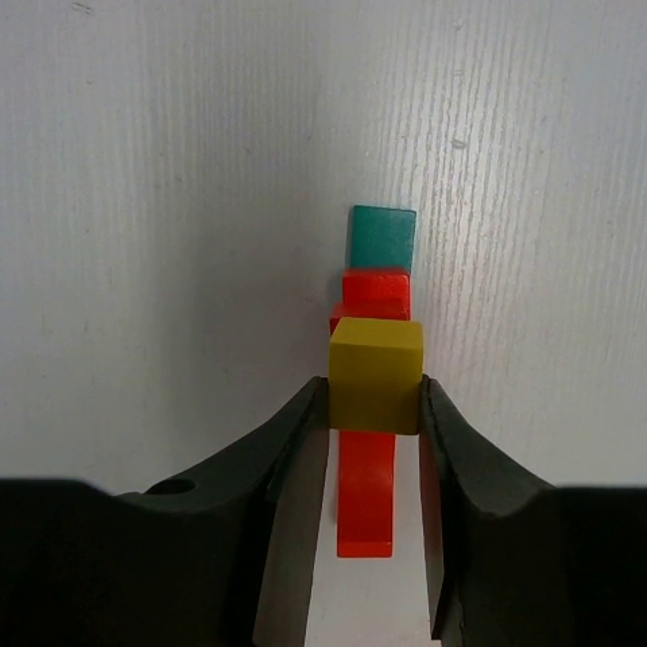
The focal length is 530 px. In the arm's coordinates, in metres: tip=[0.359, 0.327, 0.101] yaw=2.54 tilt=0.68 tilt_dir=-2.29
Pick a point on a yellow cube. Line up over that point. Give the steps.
Yellow cube: pixel (375, 353)
Spot straight below the gripper: (375, 390)
Error right in the image ~ 0.000 m
Error up in the image ~ 0.013 m
Image right, in the arm's axes = (cos(yaw), sin(yaw)) = (cos(2.54), sin(2.54)) = (-0.824, 0.566)
Image up, in the arm's axes = (-sin(yaw), cos(yaw)) = (-0.566, -0.824)
Move = error right * image right + error up * image up = 0.000 * (-0.824, 0.566) + 0.013 * (-0.566, -0.824) = (-0.007, -0.011) m
Goal = tip + move = (0.359, 0.327) + (-0.007, -0.011) = (0.352, 0.316) m
Distance to move = sqrt((-0.007)**2 + (-0.011)**2) = 0.013 m
Lined up before the move (within 0.02 m)? 0.013 < 0.02, so yes
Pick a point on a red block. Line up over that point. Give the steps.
Red block: pixel (365, 286)
Spot straight below the gripper: (375, 390)
Error right in the image ~ -0.001 m
Error up in the image ~ 0.023 m
Image right, in the arm's axes = (cos(yaw), sin(yaw)) = (cos(2.54), sin(2.54)) = (-0.824, 0.566)
Image up, in the arm's axes = (-sin(yaw), cos(yaw)) = (-0.566, -0.824)
Move = error right * image right + error up * image up = -0.001 * (-0.824, 0.566) + 0.023 * (-0.566, -0.824) = (-0.012, -0.020) m
Goal = tip + move = (0.359, 0.327) + (-0.012, -0.020) = (0.347, 0.307) m
Distance to move = sqrt((-0.012)**2 + (-0.020)**2) = 0.023 m
Lined up before the move (within 0.02 m)? 0.023 >= 0.02, so no
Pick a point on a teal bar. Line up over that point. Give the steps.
Teal bar: pixel (380, 232)
Spot straight below the gripper: (375, 390)
Error right in the image ~ 0.006 m
Error up in the image ~ 0.041 m
Image right, in the arm's axes = (cos(yaw), sin(yaw)) = (cos(2.54), sin(2.54)) = (-0.824, 0.566)
Image up, in the arm's axes = (-sin(yaw), cos(yaw)) = (-0.566, -0.824)
Move = error right * image right + error up * image up = 0.006 * (-0.824, 0.566) + 0.041 * (-0.566, -0.824) = (-0.028, -0.030) m
Goal = tip + move = (0.359, 0.327) + (-0.028, -0.030) = (0.331, 0.297) m
Distance to move = sqrt((-0.028)**2 + (-0.030)**2) = 0.041 m
Lined up before the move (within 0.02 m)? 0.041 >= 0.02, so no
